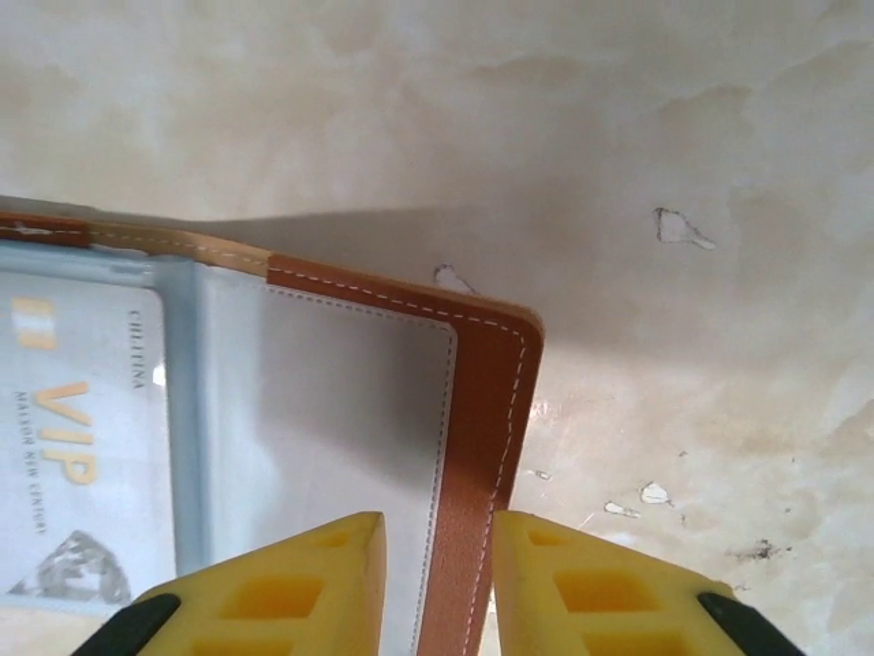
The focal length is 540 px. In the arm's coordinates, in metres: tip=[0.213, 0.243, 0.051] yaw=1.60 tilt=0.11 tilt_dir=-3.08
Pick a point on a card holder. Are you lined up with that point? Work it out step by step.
Card holder: pixel (332, 392)
Spot straight below the gripper: (440, 472)
Error right in the picture: about -0.023 m
Error up in the picture: about 0.014 m
Picture right, in the arm's axes = (cos(yaw), sin(yaw)) = (cos(1.60), sin(1.60)) = (-0.029, 1.000)
Picture up, in the arm's axes = (-sin(yaw), cos(yaw)) = (-1.000, -0.029)
Move = error right * picture right + error up * picture up = -0.023 * (-0.029, 1.000) + 0.014 * (-1.000, -0.029) = (-0.013, -0.023) m
Goal = tip + move = (0.213, 0.243) + (-0.013, -0.023) = (0.200, 0.220) m
Length of the move = sqrt((-0.013)^2 + (-0.023)^2) = 0.026 m
Lined up (within 0.02 m)? 0.026 >= 0.02, so no
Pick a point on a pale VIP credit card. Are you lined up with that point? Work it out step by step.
Pale VIP credit card: pixel (86, 502)
Spot straight below the gripper: (440, 472)
Error right in the picture: about -0.083 m
Error up in the picture: about -0.016 m
Picture right, in the arm's axes = (cos(yaw), sin(yaw)) = (cos(1.60), sin(1.60)) = (-0.029, 1.000)
Picture up, in the arm's axes = (-sin(yaw), cos(yaw)) = (-1.000, -0.029)
Move = error right * picture right + error up * picture up = -0.083 * (-0.029, 1.000) + (-0.016) * (-1.000, -0.029) = (0.018, -0.083) m
Goal = tip + move = (0.213, 0.243) + (0.018, -0.083) = (0.231, 0.160) m
Length of the move = sqrt(0.018^2 + (-0.083)^2) = 0.085 m
Lined up (within 0.02 m)? 0.085 >= 0.02, so no
